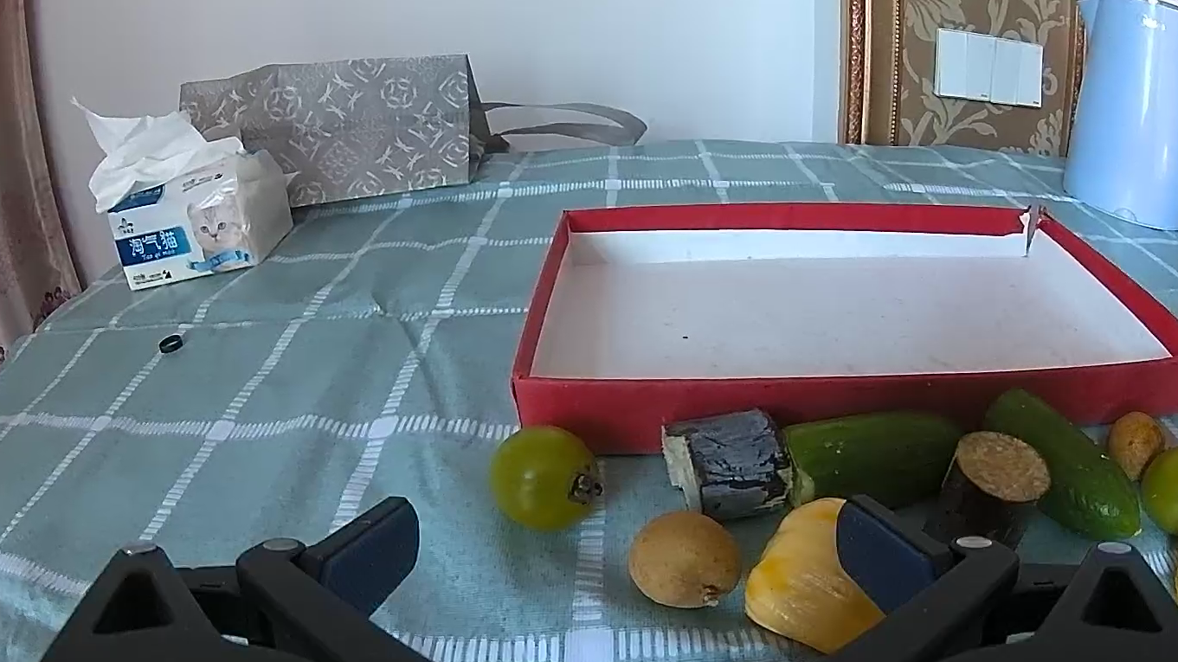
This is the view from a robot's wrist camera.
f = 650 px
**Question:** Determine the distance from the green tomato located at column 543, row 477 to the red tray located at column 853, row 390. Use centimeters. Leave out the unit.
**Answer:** 11

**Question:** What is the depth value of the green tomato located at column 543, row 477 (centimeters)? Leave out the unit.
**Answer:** 19

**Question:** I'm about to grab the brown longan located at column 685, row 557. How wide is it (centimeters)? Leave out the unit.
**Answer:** 3

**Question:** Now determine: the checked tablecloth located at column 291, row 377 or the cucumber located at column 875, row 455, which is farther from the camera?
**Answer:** checked tablecloth

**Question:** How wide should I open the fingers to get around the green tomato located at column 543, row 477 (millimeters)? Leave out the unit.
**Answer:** 35

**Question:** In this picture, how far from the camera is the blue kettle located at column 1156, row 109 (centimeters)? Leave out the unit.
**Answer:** 43

